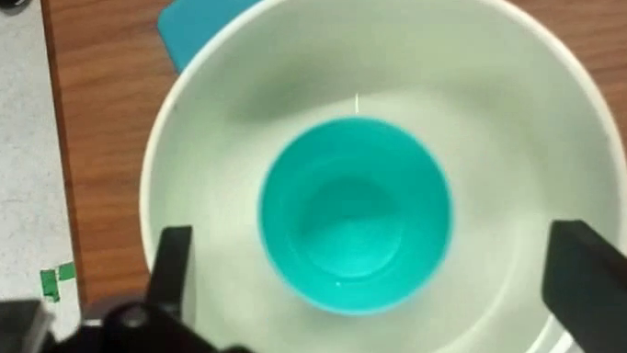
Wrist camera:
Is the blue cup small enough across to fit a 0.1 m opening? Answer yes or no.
Yes
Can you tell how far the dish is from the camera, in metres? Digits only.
0.200
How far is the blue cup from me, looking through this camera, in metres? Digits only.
0.223
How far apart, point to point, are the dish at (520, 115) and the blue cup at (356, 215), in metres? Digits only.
0.060
